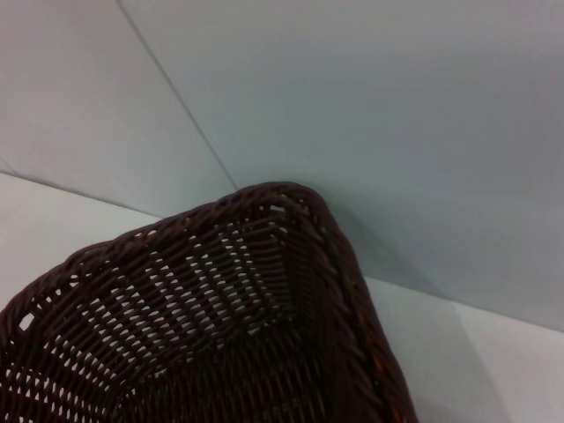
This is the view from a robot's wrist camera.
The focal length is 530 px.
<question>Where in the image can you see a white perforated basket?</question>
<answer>The camera can't see the white perforated basket from here.</answer>
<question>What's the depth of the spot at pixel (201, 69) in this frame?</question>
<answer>10.9 inches or so.</answer>
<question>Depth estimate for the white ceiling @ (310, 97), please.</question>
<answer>There isn't a white ceiling in this view.</answer>
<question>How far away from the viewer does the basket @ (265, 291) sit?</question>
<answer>14.5 inches or so.</answer>
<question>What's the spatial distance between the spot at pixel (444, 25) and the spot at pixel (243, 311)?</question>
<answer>That's roughly 9.7 inches.</answer>
